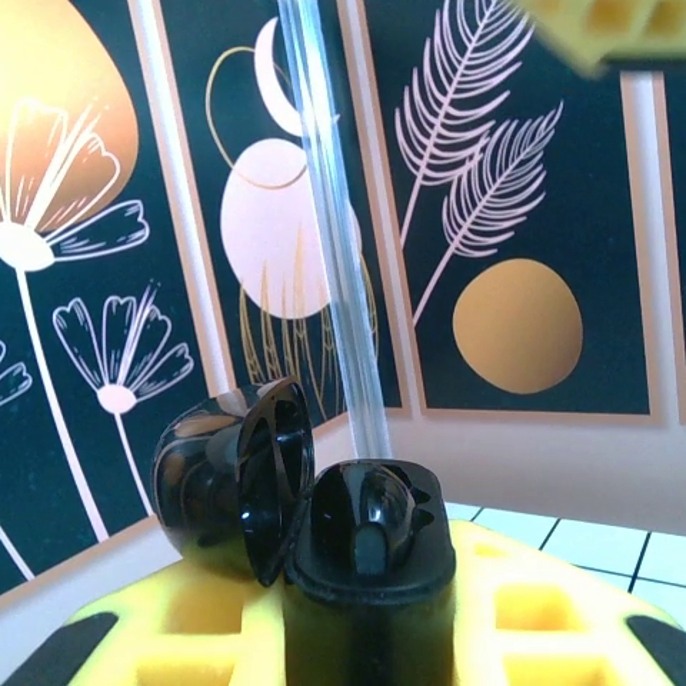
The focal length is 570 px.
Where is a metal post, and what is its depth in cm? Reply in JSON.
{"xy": [337, 259], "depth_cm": 85.8}
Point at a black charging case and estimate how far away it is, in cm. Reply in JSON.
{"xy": [366, 550], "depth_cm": 6.6}
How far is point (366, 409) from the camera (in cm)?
89.4
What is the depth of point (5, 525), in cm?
49.5
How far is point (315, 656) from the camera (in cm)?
6.3
